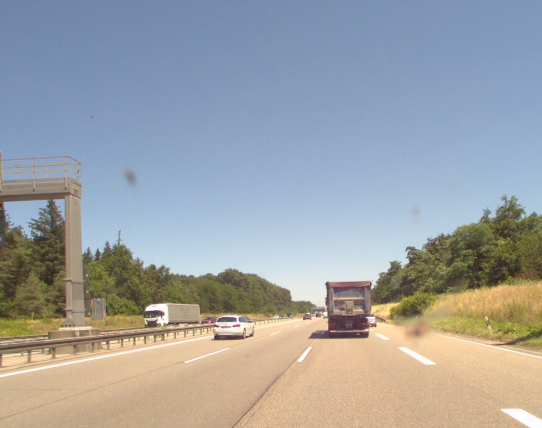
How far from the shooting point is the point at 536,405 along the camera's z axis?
6.16m

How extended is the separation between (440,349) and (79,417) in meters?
13.7

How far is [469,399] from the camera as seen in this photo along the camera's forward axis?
6.76m

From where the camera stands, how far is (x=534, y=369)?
10.1 m

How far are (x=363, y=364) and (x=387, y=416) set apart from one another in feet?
21.3

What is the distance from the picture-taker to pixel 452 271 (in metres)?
65.7

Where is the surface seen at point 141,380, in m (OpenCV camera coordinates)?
(-3.11, 4.01, 10.49)

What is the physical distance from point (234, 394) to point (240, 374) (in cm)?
299

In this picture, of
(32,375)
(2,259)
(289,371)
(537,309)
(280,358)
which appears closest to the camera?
(289,371)

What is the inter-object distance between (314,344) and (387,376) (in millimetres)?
10932

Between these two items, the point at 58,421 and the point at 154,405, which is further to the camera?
the point at 154,405

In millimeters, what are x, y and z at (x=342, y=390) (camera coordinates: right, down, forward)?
(1416, 3392, 8097)

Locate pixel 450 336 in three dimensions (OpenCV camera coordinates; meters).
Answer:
(10.80, 7.13, 24.75)

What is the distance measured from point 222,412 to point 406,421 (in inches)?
112

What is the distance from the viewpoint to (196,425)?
19.3 feet

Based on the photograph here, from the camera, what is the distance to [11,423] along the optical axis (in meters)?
6.47

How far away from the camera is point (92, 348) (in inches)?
758

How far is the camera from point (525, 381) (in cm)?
833

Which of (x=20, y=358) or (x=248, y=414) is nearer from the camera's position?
(x=248, y=414)

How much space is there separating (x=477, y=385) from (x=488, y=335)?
15.1m

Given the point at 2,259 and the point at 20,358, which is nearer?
the point at 20,358

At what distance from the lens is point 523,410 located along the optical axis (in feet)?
19.9

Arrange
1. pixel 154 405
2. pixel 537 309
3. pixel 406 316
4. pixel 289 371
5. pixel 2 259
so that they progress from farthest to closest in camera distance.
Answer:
pixel 2 259 → pixel 406 316 → pixel 537 309 → pixel 289 371 → pixel 154 405
